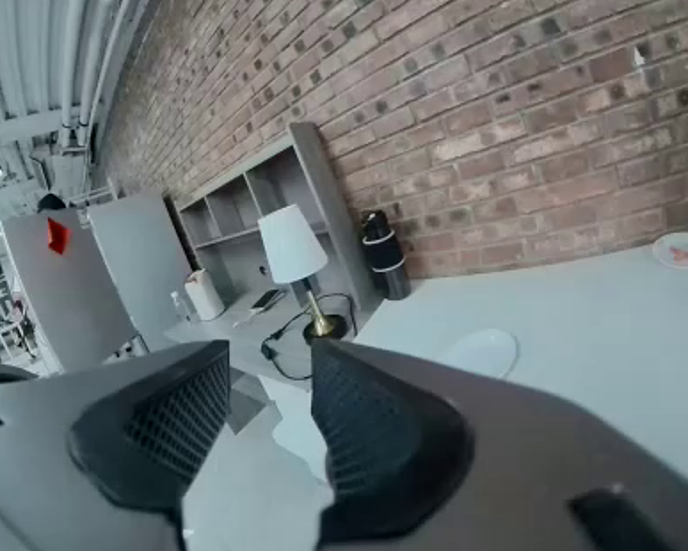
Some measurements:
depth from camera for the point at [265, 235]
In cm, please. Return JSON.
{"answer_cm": 66.1}
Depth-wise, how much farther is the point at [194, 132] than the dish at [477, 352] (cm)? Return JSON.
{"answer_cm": 53.3}
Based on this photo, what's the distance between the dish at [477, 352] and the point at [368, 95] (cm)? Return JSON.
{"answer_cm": 66.2}
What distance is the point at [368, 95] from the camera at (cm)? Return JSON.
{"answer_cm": 64.3}
